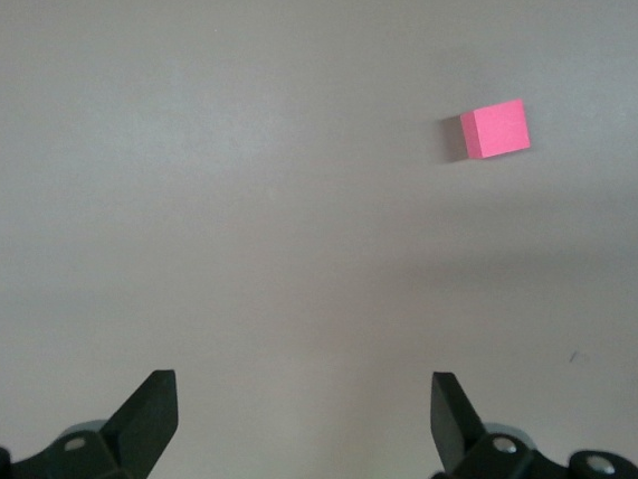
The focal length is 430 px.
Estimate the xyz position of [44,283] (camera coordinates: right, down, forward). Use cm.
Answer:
(-40.8, 6.5, 65.1)

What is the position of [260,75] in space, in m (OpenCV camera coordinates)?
(-0.078, -0.219, 0.578)

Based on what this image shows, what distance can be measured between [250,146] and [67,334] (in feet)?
1.315

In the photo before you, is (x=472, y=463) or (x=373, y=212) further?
(x=373, y=212)

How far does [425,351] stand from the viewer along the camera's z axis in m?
0.635

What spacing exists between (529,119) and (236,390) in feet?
1.875

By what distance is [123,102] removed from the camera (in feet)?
1.952

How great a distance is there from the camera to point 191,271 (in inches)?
24.95

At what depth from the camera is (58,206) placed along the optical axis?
0.628 meters

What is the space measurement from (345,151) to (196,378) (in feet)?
1.334

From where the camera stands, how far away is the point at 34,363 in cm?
67.6

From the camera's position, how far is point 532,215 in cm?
59.0

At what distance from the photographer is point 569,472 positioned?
9.8cm

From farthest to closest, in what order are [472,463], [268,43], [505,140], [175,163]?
[175,163], [268,43], [505,140], [472,463]

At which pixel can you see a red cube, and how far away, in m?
[496,131], 0.517 m

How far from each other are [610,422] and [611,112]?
17.88 inches

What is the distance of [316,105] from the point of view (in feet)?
1.906

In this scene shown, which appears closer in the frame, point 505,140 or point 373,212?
point 505,140
